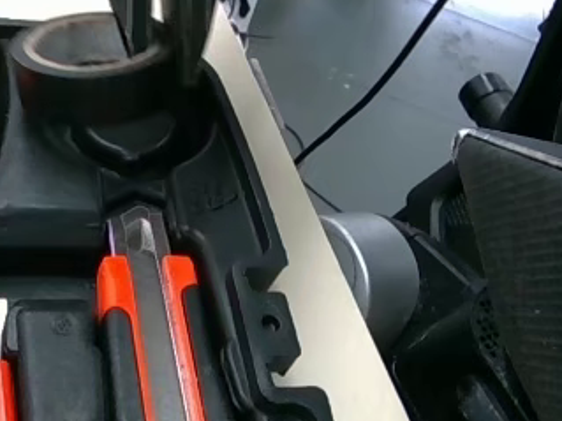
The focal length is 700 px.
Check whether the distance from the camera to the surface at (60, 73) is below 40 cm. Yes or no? yes
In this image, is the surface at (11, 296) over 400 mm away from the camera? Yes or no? no
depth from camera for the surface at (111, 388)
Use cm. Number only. 16.5
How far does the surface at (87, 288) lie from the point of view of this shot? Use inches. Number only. 7.9
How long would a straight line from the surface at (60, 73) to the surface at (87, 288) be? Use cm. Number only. 6.6
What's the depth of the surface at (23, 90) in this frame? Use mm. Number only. 211
